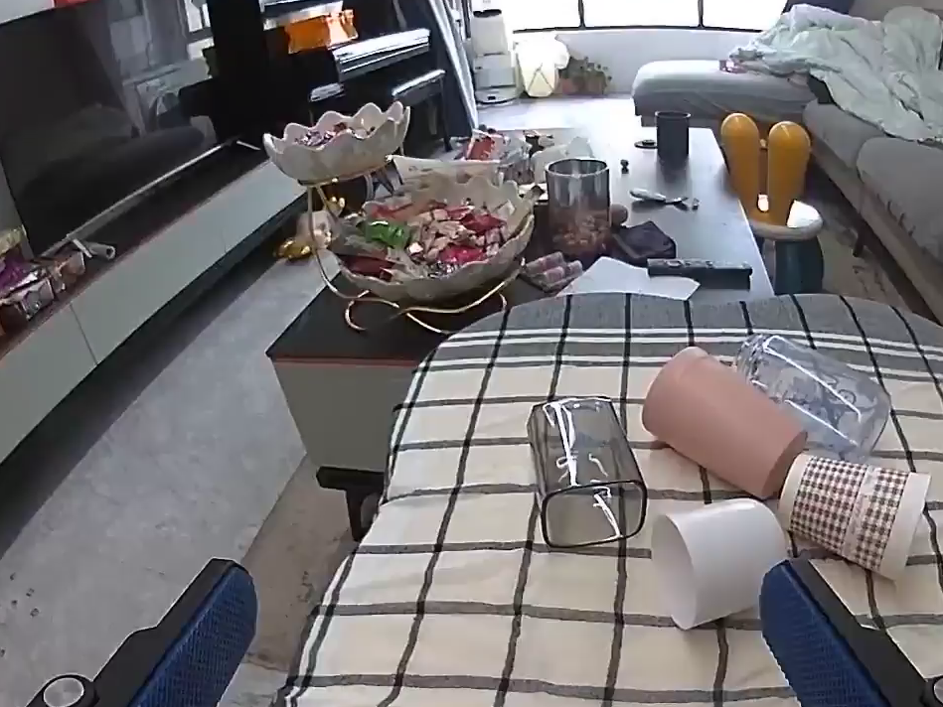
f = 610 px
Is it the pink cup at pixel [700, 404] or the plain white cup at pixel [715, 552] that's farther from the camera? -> The pink cup.
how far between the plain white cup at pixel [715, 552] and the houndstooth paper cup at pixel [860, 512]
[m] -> Around 0.104 m.
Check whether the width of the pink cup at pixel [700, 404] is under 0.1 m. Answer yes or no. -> Yes.
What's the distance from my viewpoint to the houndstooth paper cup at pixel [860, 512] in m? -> Around 0.320 m.
